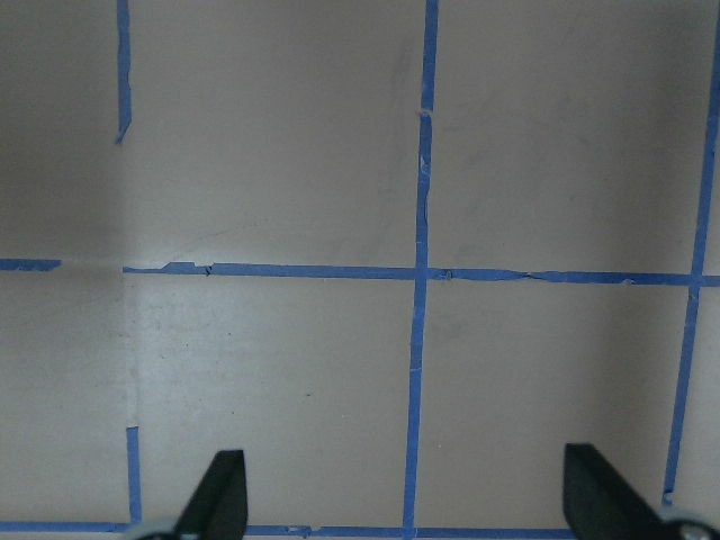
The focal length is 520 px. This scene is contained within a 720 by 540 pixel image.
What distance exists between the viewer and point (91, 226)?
17.04 inches

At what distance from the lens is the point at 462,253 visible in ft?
1.450

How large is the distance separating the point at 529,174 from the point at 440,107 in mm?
92

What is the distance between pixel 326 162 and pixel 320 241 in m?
0.065

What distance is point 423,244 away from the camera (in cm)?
44.0

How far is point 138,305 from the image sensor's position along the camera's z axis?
44.3 centimetres

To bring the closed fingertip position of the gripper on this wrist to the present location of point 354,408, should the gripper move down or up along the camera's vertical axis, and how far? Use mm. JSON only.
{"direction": "down", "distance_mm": 64}

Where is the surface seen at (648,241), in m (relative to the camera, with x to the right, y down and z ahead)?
(0.243, -0.024, 0.443)

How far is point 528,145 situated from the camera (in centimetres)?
43.0

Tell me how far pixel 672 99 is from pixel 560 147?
9.9cm

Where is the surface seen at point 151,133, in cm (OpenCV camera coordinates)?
(-17.1, -11.1, 42.3)

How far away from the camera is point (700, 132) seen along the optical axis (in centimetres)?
43.1

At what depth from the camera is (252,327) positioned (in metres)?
0.448

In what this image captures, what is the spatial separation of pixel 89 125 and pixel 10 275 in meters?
0.143

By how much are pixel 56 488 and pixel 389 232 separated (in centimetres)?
37.5

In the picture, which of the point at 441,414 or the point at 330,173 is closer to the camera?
the point at 330,173

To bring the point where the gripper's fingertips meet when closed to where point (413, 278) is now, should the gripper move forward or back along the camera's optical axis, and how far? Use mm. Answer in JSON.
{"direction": "forward", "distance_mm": 284}

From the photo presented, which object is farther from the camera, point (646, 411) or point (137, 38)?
point (646, 411)

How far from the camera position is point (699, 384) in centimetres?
46.2

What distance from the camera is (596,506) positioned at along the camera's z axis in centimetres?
12.3

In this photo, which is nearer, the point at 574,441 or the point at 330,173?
the point at 330,173

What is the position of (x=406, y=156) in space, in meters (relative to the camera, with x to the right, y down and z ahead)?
(0.036, -0.093, 0.429)

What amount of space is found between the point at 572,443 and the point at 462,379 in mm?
117

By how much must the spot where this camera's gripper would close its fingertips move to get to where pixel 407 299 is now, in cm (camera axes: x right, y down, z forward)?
(2.7, -3.2, 28.6)

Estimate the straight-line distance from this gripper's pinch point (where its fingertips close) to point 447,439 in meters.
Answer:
0.326
